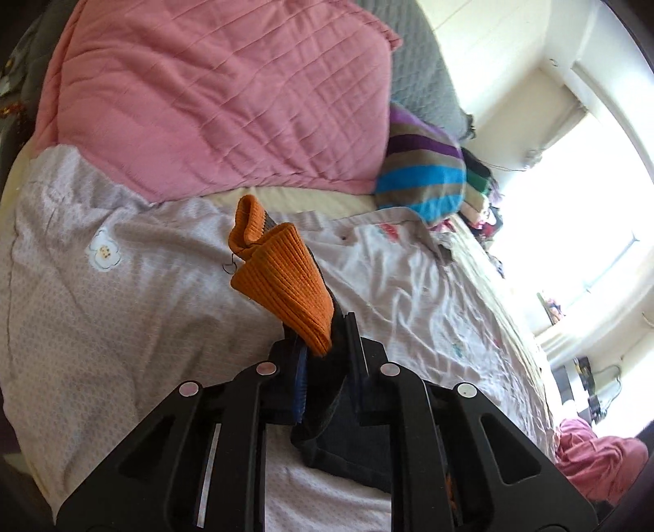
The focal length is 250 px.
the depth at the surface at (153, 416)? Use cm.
~4.9 cm
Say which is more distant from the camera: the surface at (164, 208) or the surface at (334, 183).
the surface at (334, 183)
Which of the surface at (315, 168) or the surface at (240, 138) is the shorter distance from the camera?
the surface at (240, 138)
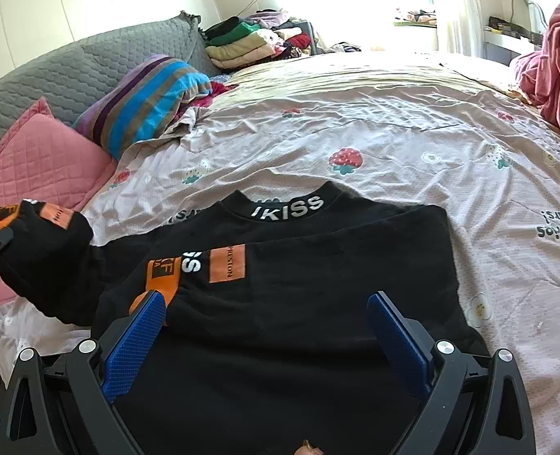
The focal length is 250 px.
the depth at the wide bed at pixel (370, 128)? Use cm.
~44.9 cm
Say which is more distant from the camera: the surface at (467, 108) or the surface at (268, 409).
the surface at (467, 108)
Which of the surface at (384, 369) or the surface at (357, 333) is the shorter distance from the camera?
the surface at (384, 369)
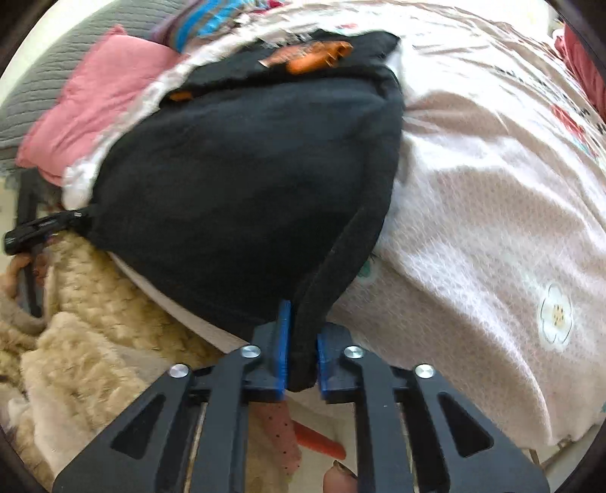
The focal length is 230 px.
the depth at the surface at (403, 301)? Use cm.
~10.5 cm
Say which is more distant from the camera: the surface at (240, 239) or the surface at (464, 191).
the surface at (240, 239)
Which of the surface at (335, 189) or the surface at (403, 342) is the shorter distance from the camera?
the surface at (403, 342)
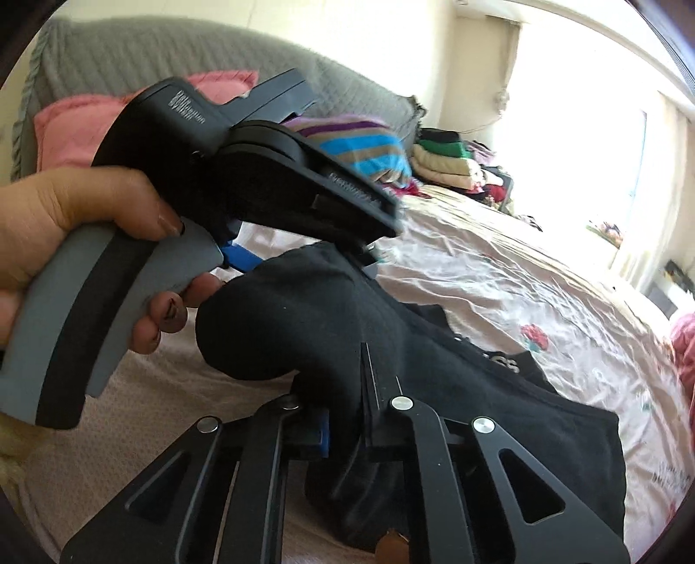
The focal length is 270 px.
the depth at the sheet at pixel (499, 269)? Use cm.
~49.7 cm
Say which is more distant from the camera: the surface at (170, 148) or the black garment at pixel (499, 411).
the black garment at pixel (499, 411)
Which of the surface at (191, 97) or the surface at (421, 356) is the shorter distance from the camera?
the surface at (191, 97)
